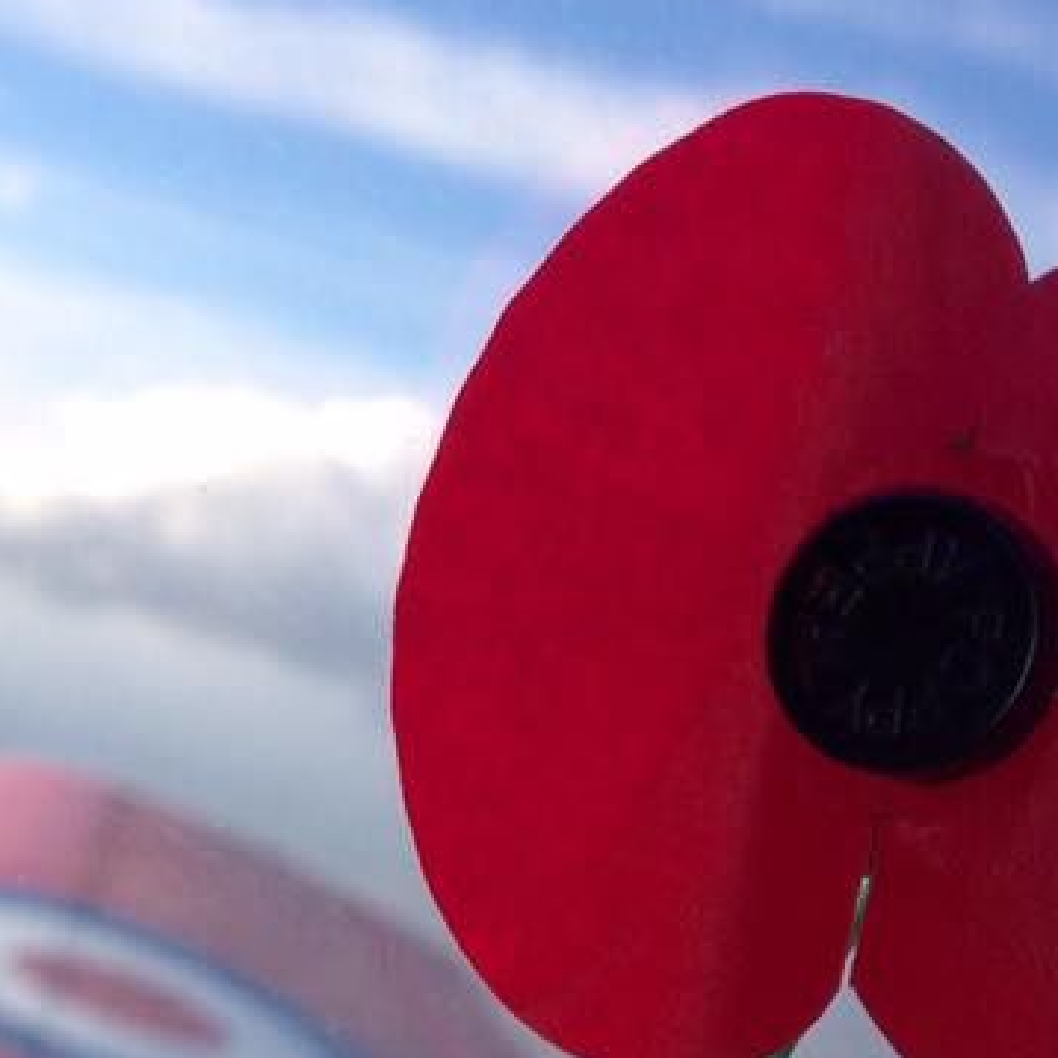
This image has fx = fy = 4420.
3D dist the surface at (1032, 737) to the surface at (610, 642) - 2 cm
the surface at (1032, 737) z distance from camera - 21 cm
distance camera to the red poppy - 21 cm
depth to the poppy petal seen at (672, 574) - 22 cm
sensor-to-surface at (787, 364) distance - 22 cm
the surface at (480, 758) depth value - 22 cm
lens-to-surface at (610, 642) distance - 22 cm
